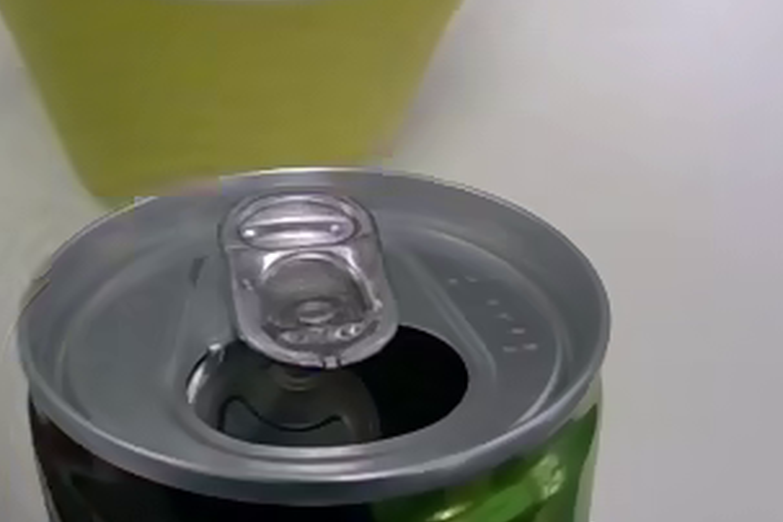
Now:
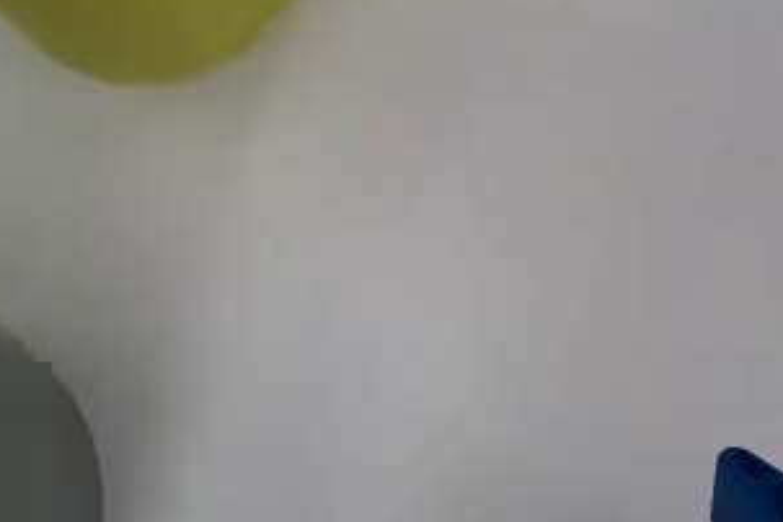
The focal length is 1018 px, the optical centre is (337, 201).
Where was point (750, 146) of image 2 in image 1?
[691, 501]
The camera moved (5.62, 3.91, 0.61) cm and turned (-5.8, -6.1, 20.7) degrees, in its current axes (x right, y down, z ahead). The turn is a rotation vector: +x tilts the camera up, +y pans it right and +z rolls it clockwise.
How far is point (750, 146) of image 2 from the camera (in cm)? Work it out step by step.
In image 1: (691, 501)
Lens distortion: small
Corrected for the turn = (691, 501) rotated by (5.8, 6.1, -20.7) degrees = (877, 239)
Disparity in x = 877 - 750 = 127 px
Pixels from centre = 877 - 337 = 540 px
Depth = (focal length · move right - pixels from centre · move ahead) / disparity = (1018 · 5.62 - 540 · 0.61) / 127 = (5721.16 - 329.4) / 127 = 5391.76 / 127 = 42.5 cm
